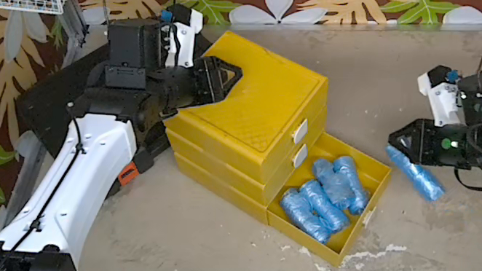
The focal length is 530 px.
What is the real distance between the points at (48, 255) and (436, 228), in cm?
67.6
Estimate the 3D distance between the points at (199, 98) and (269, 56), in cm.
17.3
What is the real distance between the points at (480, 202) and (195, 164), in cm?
51.5
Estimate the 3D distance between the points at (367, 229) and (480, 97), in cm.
35.2
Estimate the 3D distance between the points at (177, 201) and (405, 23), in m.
0.664
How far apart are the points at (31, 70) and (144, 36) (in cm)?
56.1
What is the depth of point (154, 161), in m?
0.999
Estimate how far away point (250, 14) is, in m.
1.246
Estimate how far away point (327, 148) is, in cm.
99.3
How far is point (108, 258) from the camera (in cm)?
90.4
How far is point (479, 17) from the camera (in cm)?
125.5
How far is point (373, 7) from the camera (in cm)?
122.9
